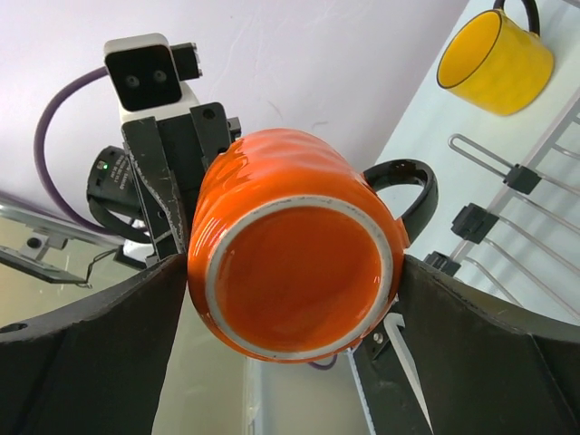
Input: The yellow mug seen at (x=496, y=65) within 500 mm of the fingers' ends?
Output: yes
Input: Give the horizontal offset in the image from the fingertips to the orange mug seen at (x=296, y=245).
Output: right by 2 mm
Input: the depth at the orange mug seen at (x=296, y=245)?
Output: about 123 mm
